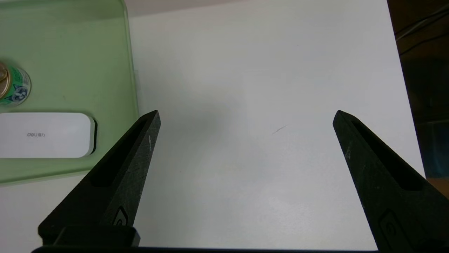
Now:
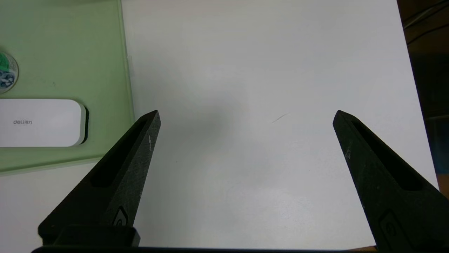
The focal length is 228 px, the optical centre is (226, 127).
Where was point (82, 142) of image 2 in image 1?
[91, 152]
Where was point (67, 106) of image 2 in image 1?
[77, 119]
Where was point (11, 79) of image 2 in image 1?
[24, 93]
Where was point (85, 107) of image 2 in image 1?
[94, 120]
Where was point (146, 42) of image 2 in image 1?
[151, 56]
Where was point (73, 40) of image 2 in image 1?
[82, 55]
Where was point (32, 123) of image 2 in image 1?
[44, 135]
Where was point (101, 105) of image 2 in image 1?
[108, 117]
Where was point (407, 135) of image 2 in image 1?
[401, 143]
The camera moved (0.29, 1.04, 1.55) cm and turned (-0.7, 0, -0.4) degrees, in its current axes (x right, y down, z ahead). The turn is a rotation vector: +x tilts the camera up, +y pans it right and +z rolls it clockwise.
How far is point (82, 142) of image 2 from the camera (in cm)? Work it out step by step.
Same point in image 1: (91, 152)
Lens distortion: small
Without the rotation = (91, 152) rotated by (0.7, 0, 0.4) degrees = (91, 148)
Disparity in x = 91 - 82 = 9 px, too small to triangulate
Depth ≈ 31.2 cm
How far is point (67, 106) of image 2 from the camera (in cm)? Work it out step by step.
Same point in image 1: (77, 119)
Lens distortion: small
Without the rotation = (77, 119) rotated by (0.7, 0, 0.4) degrees = (77, 115)
Disparity in x = 77 - 67 = 10 px
Pixels from centre = 77 - 226 = -149 px
Depth = (focal length * move right - pixels from centre * move ahead) / disparity = (228 * 0.29 - (-149) * 1.55) / 10 = (66.12 - (-230.95)) / 10 = 297.07 / 10 = 29.7 cm
